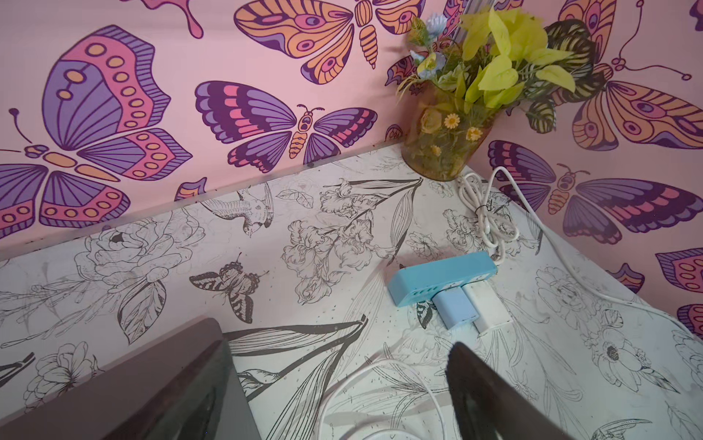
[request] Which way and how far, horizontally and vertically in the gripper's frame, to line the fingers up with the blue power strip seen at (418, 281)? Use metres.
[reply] Right by 0.101 m; down by 0.126 m
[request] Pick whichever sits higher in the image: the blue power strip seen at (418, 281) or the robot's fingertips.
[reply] The blue power strip seen at (418, 281)
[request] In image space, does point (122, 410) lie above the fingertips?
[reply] No
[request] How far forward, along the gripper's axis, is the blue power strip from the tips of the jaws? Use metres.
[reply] 0.184 m
